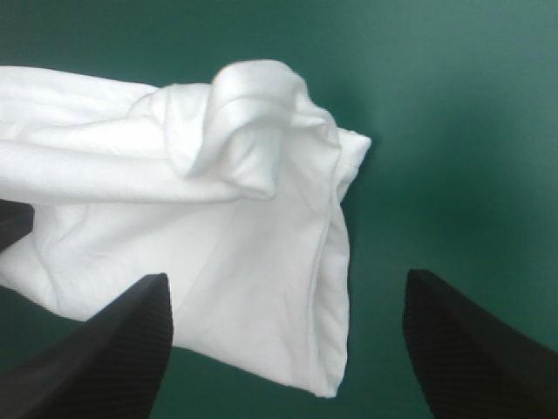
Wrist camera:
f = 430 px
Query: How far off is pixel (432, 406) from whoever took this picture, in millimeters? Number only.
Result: 104
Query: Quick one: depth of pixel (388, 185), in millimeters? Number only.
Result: 178
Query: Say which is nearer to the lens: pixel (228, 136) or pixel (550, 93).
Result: pixel (228, 136)
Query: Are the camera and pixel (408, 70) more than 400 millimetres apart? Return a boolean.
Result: False
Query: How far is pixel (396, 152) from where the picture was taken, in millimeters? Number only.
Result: 175
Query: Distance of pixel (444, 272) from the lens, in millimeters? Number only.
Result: 174
